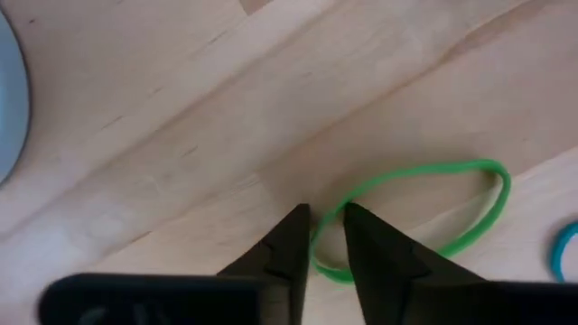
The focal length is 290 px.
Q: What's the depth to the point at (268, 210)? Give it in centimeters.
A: 10.2 cm
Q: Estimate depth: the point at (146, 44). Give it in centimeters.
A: 9.4 cm
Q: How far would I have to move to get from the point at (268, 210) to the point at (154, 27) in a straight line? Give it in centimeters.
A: 7.0 cm
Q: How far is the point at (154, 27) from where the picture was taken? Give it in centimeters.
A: 9.3 cm
